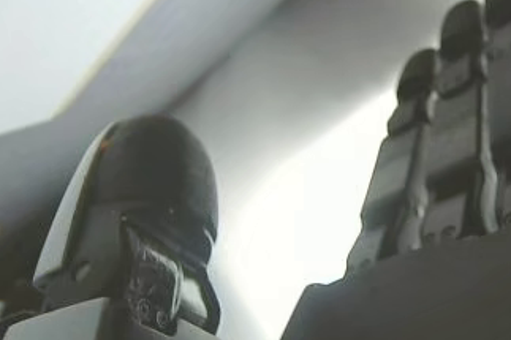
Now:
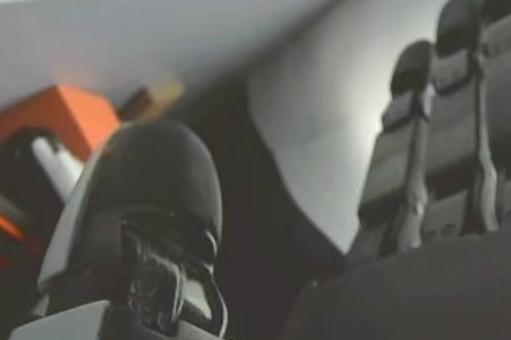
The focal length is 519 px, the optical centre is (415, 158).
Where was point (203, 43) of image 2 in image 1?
[7, 185]
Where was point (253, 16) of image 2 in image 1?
[62, 150]
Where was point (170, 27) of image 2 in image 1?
out of view
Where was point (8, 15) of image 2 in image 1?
out of view
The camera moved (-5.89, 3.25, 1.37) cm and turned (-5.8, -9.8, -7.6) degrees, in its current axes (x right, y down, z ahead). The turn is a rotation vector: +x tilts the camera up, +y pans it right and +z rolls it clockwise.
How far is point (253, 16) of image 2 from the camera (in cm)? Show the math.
Same point in image 1: (62, 150)
Lens distortion: small
With the camera's turn undone = (62, 150) rotated by (5.8, 9.8, 7.6) degrees = (183, 63)
Parallax in x = 183 − 253 = -70 px
Pixels from centre = 183 − 415 = -232 px
Depth = (focal length × move right − pixels from centre × move ahead) ÷ parallax = (519 × (-5.89) − (-232) × 1.37) ÷ (-70) = (-3056.91 − (-317.84)) ÷ (-70) = -2739.07 ÷ (-70) = 39.1 cm
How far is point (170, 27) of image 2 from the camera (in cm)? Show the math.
Same point in image 1: out of view, so can't triangulate
Depth ≈ 32.1 cm
